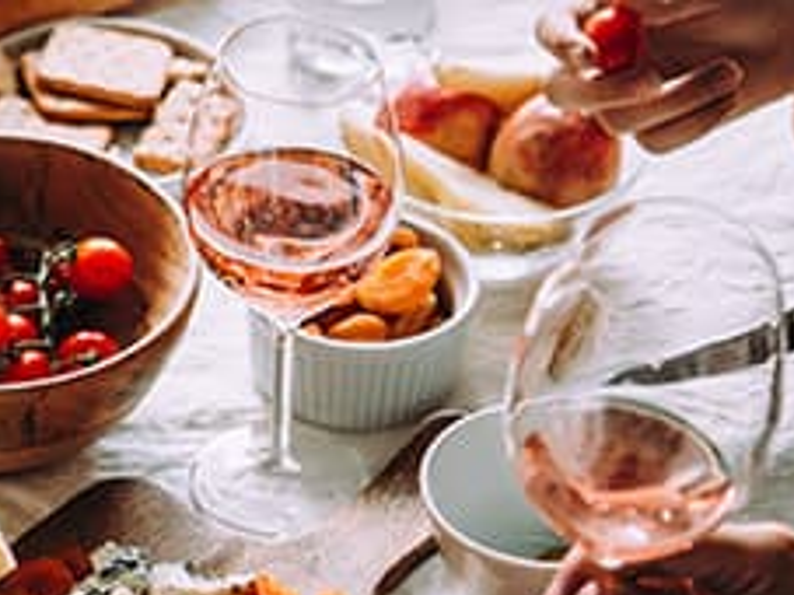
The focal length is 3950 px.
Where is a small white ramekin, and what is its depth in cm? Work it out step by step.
Position in the image: (379, 365)
Endpoints: (264, 393), (477, 299)
Span in pixels = sqrt((477 - 264)^2 + (393 - 299)^2) = 233 px
Actual span ≈ 10.1 cm
Depth = focal length * actual span / span in pixels = 3950 * 10.1 / 233 = 171.2 cm
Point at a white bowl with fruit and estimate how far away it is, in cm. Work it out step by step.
Position in the image: (505, 166)
Endpoints: (397, 92), (589, 215)
Span in pixels = sqrt((589 - 397)^2 + (215 - 92)^2) = 228 px
Actual span ≈ 10.6 cm
Depth = focal length * actual span / span in pixels = 3950 * 10.6 / 228 = 183.6 cm
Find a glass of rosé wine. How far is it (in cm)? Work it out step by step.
Position in the image: (288, 236)
Endpoints: (267, 533), (302, 19)
Span in pixels = sqrt((302 - 267)^2 + (533 - 19)^2) = 515 px
Actual span ≈ 21.2 cm
Depth = focal length * actual span / span in pixels = 3950 * 21.2 / 515 = 162.6 cm
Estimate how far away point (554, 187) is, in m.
1.832
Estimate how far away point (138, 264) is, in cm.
175.6
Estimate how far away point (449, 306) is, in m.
1.740
